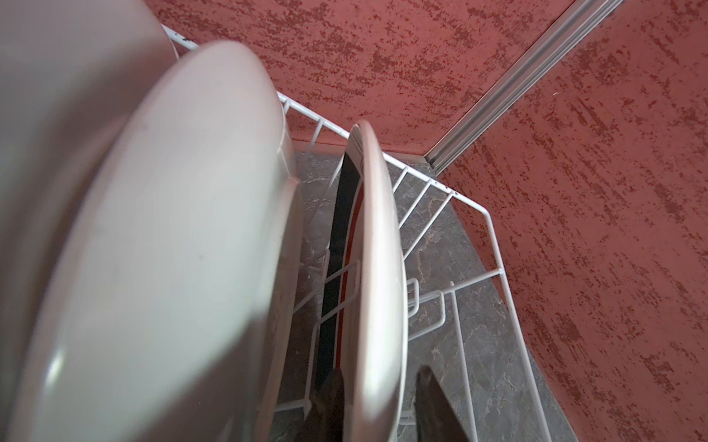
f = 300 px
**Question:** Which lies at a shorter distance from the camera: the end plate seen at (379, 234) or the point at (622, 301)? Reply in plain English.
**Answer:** The end plate seen at (379, 234) is nearer the lens.

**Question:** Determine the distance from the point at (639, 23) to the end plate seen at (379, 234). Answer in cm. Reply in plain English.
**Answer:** ~49.6 cm

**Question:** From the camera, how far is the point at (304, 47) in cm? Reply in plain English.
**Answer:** About 27.8 cm.

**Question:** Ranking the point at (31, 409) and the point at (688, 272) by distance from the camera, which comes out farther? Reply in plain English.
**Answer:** The point at (688, 272) is the farther one.

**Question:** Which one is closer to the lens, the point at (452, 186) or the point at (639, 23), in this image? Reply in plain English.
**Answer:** It looks like the point at (639, 23) is nearer.

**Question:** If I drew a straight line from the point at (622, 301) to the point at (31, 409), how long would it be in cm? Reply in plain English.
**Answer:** approx 52.8 cm

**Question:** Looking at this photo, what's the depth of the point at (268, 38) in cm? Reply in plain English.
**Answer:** About 25.9 cm.

